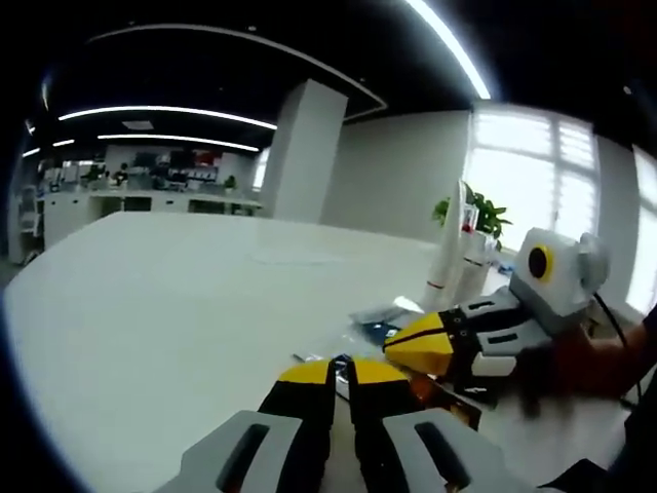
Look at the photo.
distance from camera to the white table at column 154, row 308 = 0.14 meters
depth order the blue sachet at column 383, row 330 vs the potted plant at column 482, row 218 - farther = the potted plant
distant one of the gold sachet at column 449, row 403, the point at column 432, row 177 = the point at column 432, row 177
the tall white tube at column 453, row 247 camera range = 0.26 meters
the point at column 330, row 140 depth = 2.63 meters
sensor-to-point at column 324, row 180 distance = 2.80 meters
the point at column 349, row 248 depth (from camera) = 0.64 meters
